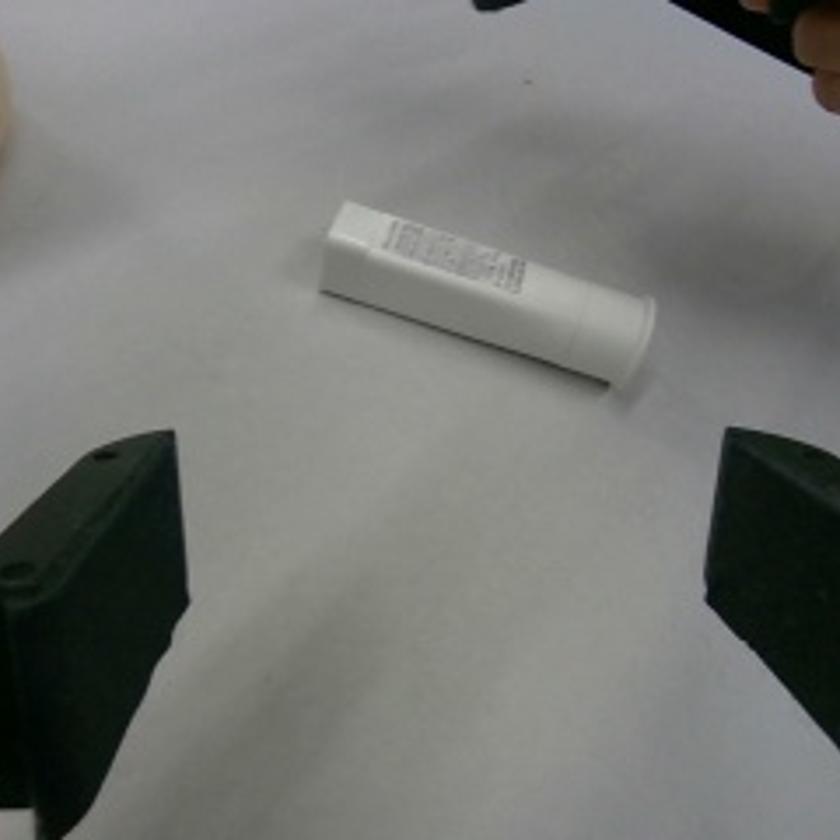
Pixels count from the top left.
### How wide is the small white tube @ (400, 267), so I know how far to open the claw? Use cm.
I'd put it at 2.5 cm.

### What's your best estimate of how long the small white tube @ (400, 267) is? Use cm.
Around 9.1 cm long.

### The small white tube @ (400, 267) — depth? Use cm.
Close to 20.5 cm.

